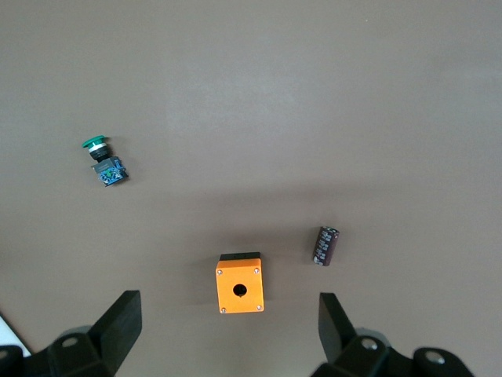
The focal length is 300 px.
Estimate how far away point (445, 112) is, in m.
0.500
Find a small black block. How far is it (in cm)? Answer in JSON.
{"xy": [326, 246], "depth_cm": 51.5}
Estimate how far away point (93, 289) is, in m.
0.560
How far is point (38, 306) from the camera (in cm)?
56.7
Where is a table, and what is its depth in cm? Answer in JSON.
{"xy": [229, 334], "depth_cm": 57.3}
